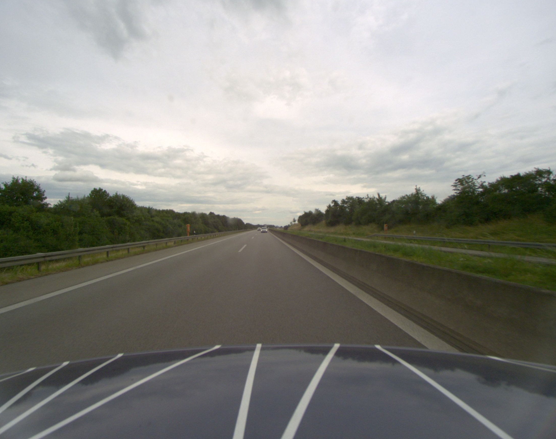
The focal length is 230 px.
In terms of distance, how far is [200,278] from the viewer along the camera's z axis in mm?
7475

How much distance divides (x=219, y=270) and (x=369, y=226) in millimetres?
45104

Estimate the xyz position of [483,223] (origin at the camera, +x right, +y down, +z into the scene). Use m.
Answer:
(20.62, 0.50, 25.23)

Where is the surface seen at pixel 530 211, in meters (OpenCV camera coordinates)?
(21.85, -0.60, 22.18)

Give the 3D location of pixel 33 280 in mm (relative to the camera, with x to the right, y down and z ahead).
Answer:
(-8471, 2108, 7197)

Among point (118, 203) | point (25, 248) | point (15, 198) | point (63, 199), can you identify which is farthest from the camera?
point (118, 203)

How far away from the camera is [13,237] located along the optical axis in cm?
1999

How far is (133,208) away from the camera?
52.3 m

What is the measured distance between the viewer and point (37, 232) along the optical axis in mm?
24021

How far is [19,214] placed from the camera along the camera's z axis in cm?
2374

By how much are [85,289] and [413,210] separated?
3899cm

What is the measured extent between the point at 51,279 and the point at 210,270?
18.1 ft

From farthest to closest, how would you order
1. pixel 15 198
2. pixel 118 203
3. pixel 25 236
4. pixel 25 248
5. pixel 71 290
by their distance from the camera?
pixel 118 203
pixel 15 198
pixel 25 236
pixel 25 248
pixel 71 290

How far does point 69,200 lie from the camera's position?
3846cm

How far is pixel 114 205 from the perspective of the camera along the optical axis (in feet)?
165

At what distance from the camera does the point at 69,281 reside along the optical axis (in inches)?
282

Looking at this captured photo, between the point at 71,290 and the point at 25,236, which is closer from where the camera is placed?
the point at 71,290

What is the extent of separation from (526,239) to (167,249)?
28.0 metres

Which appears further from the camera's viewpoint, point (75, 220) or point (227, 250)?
point (75, 220)

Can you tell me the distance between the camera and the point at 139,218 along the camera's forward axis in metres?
53.9

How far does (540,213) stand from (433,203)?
36.2 ft

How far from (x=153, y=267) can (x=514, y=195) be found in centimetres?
3019

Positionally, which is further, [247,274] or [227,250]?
[227,250]
